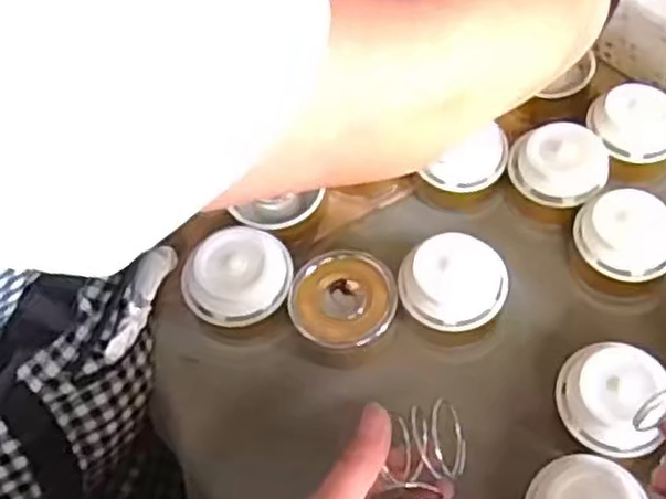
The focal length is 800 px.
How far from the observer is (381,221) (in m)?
0.58

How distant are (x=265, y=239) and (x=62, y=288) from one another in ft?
0.39

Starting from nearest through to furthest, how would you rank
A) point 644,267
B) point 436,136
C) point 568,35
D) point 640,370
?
point 436,136
point 568,35
point 640,370
point 644,267

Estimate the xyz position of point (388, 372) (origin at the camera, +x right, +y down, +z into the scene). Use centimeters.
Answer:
(3.6, 7.8, 50.9)

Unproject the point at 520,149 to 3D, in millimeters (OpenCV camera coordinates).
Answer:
(129, -69, 538)

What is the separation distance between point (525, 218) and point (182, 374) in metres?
0.26

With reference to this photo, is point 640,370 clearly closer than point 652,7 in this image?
Yes

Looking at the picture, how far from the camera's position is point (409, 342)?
51.7 centimetres

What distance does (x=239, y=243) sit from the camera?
50.8 centimetres

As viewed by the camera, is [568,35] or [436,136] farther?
[568,35]

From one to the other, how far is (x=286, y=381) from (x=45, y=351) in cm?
13.9

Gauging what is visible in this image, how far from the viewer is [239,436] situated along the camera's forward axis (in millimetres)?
497

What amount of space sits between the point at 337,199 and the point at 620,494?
0.28 meters

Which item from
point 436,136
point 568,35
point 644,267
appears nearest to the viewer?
point 436,136

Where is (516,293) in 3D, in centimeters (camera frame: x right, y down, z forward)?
(12.4, 3.0, 53.2)

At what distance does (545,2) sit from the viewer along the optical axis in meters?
0.36

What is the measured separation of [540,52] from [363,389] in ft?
0.78

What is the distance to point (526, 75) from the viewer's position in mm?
371

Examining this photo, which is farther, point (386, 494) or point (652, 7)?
point (652, 7)

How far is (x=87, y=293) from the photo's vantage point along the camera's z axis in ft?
1.65

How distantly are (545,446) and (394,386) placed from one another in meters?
0.10

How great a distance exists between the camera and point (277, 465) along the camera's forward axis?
1.604 feet

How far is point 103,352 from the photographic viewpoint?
0.50 metres
